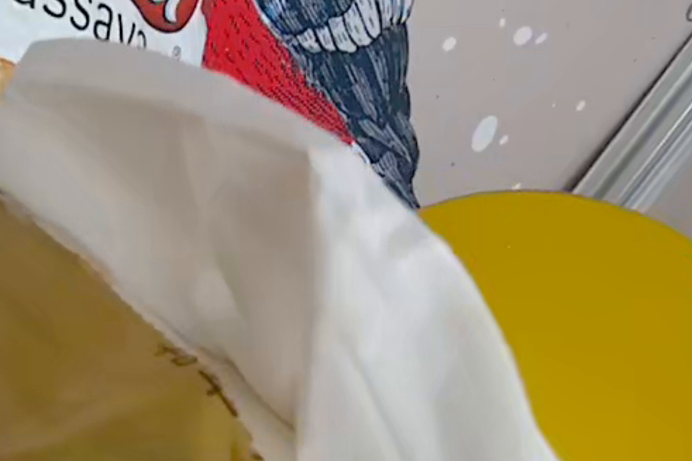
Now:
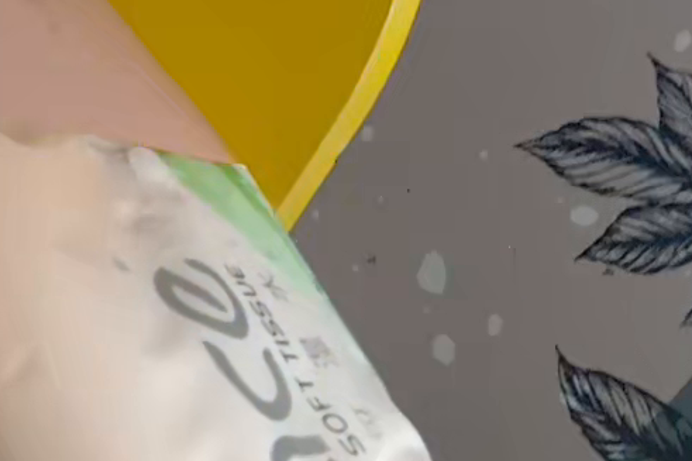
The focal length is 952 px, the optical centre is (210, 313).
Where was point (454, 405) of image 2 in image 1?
out of view
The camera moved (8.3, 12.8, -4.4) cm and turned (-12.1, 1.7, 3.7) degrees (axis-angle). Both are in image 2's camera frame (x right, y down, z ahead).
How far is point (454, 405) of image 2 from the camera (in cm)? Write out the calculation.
Match in image 1: out of view, so can't triangulate
Estimated depth ≈ 80.6 cm
